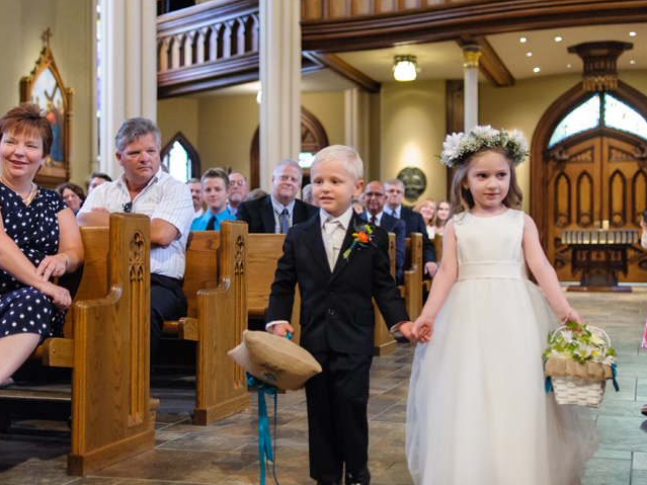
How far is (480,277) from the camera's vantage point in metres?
3.00

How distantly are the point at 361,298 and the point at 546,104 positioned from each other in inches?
536

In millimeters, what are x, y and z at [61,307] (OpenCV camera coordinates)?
(-1058, 262, 3457)

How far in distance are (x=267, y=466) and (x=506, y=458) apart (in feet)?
3.64

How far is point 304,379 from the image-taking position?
108 inches

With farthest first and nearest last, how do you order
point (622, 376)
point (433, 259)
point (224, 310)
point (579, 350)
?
point (433, 259)
point (622, 376)
point (224, 310)
point (579, 350)

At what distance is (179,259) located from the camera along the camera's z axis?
14.5 feet

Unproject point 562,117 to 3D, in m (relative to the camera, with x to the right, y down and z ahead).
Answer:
(4.41, -2.30, 15.77)

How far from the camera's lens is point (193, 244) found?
4.72 m

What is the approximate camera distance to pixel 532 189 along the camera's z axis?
16.1 metres

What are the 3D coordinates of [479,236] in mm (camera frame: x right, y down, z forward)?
(553, -21, 3029)

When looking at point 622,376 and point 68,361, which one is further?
point 622,376

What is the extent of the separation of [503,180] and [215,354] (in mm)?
1979

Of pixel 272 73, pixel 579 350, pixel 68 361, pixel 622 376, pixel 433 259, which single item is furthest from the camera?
pixel 272 73

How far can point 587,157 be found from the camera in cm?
1578

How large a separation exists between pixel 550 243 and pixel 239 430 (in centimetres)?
1282

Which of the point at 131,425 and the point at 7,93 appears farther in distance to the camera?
the point at 7,93

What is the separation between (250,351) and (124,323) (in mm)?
1108

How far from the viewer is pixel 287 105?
12.0m

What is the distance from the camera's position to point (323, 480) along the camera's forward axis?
2.98m

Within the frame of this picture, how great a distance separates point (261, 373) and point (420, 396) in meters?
0.60

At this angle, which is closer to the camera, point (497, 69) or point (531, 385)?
point (531, 385)

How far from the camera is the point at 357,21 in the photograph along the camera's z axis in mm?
12054
